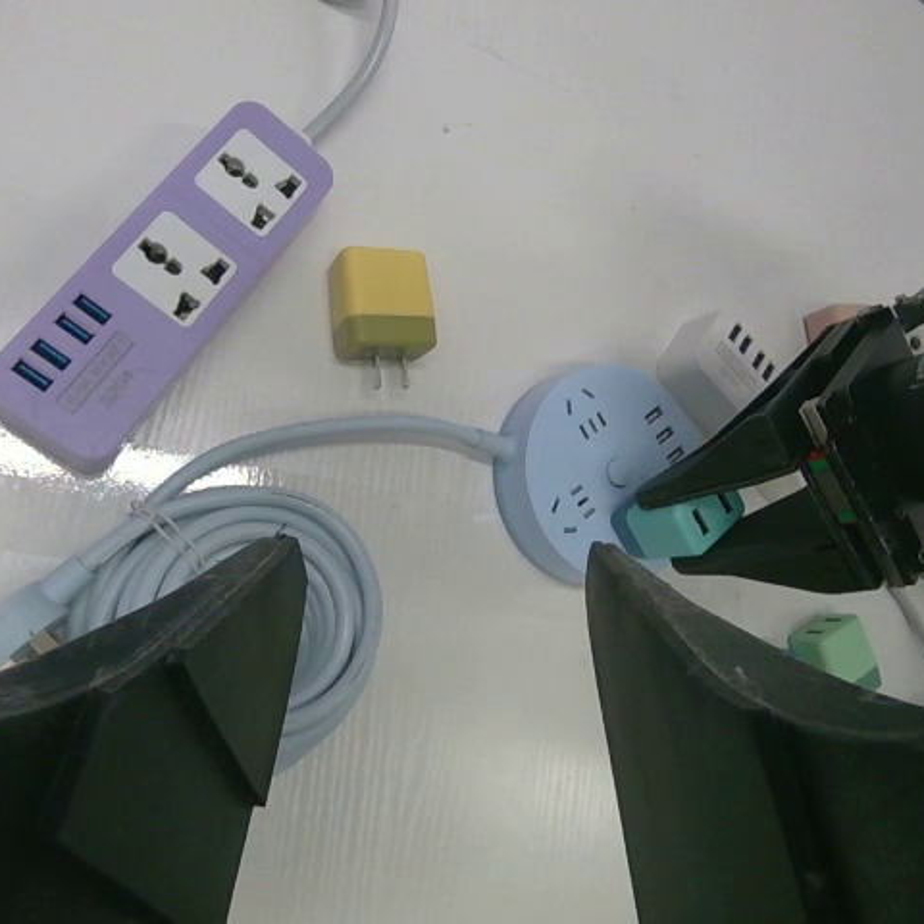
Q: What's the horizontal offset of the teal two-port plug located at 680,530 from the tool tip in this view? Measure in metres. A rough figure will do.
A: right by 0.10
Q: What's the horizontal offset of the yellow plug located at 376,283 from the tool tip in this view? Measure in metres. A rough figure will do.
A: left by 0.04
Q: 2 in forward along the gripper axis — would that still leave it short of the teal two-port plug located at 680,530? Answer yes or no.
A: yes
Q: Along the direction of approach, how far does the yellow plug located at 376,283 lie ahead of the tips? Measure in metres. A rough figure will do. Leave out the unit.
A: 0.18
